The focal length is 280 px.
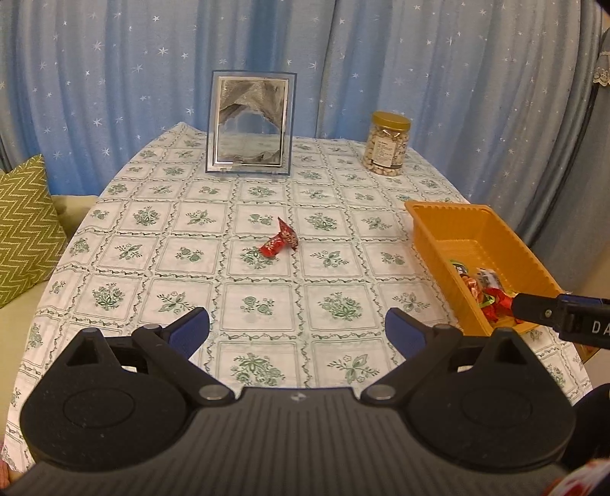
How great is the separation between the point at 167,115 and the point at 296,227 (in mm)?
624

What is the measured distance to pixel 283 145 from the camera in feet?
1.801

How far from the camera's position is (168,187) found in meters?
0.510

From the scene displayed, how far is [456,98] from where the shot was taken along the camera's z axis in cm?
82.0

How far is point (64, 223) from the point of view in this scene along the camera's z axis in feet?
2.384

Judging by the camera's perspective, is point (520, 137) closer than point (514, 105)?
No

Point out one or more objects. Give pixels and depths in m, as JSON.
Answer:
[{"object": "tablecloth", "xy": [160, 267], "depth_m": 0.356}]

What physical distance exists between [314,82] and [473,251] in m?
0.606

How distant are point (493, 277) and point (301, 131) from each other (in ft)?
2.154

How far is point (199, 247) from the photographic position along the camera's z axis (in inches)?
15.58

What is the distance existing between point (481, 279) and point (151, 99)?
3.118ft

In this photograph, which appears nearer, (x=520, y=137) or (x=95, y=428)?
(x=95, y=428)

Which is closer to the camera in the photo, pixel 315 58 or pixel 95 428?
pixel 95 428

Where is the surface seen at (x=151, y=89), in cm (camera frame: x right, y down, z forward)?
(-44.5, -46.2, 69.7)

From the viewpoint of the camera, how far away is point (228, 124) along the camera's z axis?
522mm

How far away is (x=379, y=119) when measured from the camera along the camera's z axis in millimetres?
591

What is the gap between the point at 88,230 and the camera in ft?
1.277

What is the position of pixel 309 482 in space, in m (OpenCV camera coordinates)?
(0.002, 0.041, 0.035)
